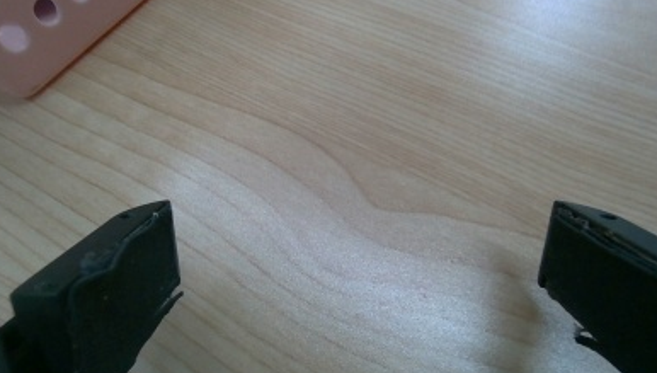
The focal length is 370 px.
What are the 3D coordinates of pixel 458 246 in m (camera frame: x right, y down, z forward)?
(0.039, 0.018, 0.112)

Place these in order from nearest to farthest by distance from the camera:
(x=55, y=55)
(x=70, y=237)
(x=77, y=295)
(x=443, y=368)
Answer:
1. (x=77, y=295)
2. (x=443, y=368)
3. (x=70, y=237)
4. (x=55, y=55)

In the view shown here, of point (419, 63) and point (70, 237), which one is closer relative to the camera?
point (70, 237)

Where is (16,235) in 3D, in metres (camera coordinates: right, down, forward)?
(-0.102, 0.016, 0.118)

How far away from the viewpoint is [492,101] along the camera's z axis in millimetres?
136

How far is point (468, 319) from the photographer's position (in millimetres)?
103

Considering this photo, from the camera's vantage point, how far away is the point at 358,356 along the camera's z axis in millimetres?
99

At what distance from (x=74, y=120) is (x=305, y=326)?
11.7 centimetres

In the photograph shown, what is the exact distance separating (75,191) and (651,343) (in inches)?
6.18

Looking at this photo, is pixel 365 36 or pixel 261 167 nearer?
pixel 261 167

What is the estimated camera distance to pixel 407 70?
145 mm

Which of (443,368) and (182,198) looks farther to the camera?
(182,198)

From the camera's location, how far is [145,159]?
130 mm

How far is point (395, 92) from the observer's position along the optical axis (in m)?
0.140

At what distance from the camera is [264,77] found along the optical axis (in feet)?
0.477

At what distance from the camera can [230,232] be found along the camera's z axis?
116 mm

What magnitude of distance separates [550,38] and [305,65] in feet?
0.326

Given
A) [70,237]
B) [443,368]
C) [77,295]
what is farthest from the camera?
[70,237]

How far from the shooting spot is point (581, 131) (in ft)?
0.423

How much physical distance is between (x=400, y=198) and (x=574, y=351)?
62mm

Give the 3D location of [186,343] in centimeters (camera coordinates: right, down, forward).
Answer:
(-4.0, 4.4, 10.2)

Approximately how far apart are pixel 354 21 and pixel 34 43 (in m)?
0.123

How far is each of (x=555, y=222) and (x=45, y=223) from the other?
14.9 cm
